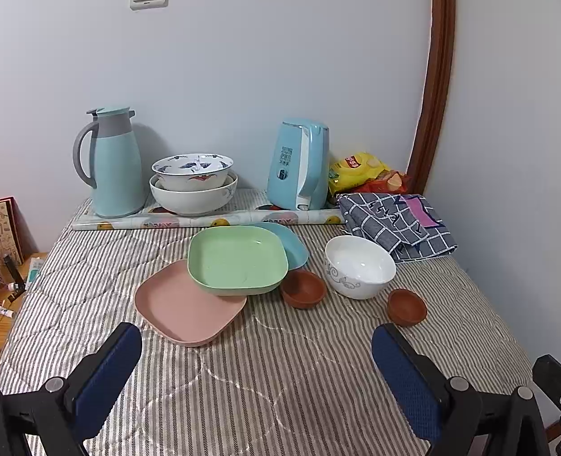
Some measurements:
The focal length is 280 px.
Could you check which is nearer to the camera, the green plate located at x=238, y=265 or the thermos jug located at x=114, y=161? The green plate
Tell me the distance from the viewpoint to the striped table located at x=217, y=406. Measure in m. 0.255 m
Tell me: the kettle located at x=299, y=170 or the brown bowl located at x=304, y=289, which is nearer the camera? The brown bowl
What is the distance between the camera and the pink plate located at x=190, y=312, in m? 0.364 m
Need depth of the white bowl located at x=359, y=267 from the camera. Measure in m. 0.468 m
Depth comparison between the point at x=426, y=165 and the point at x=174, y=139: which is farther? The point at x=426, y=165
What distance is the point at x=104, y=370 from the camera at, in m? 0.068 m
